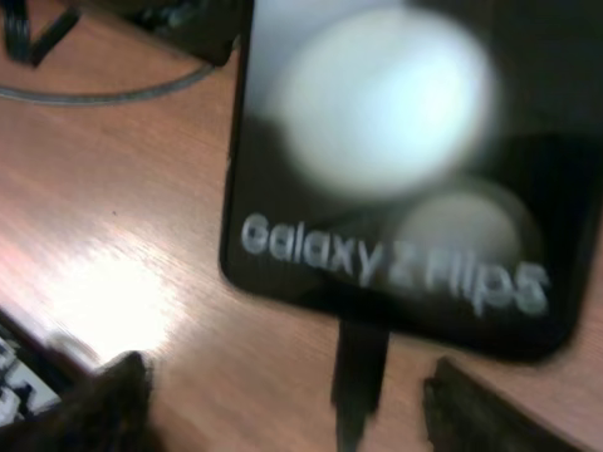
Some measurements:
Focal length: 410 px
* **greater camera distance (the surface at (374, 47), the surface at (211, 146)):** The surface at (211, 146)
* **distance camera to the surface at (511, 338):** 2.7 inches
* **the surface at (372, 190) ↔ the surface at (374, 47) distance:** 1.0 inches
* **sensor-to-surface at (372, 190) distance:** 3.1 inches
